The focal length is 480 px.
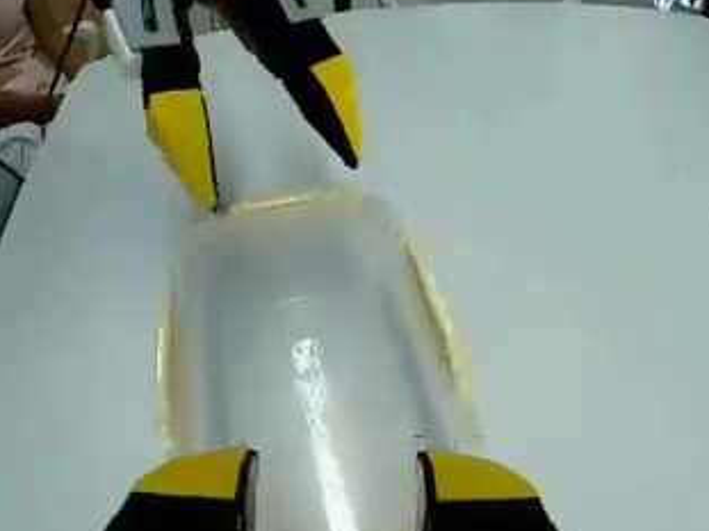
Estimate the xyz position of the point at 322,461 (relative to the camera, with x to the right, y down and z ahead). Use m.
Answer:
(-0.014, 0.096, 0.219)

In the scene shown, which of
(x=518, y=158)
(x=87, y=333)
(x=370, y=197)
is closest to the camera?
(x=87, y=333)

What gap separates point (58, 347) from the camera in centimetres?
25.6

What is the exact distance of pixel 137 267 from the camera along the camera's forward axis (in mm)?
300

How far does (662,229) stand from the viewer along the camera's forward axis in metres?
0.316

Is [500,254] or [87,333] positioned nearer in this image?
[87,333]

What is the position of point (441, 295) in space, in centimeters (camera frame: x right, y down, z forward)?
(5.2, 1.8, 28.3)

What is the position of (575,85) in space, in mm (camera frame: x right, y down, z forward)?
(248, -192, 463)

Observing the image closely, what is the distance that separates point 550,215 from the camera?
328 mm

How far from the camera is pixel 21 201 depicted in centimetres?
34.9

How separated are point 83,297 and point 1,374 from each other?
0.261 feet

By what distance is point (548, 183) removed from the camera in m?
0.351

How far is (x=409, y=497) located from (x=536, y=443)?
0.070 metres

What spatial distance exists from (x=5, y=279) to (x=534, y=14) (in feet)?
2.422

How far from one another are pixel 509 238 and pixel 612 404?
133mm

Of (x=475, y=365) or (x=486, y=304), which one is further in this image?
(x=486, y=304)

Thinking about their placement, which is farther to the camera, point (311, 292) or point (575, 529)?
point (311, 292)

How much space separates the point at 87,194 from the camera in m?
0.352

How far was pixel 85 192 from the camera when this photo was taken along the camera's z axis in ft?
1.165

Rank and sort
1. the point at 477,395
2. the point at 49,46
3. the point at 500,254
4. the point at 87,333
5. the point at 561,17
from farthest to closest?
the point at 49,46
the point at 561,17
the point at 500,254
the point at 87,333
the point at 477,395

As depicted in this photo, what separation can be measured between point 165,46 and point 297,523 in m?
0.216

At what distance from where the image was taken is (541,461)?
0.703 feet

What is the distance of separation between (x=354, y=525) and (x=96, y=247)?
0.838ft
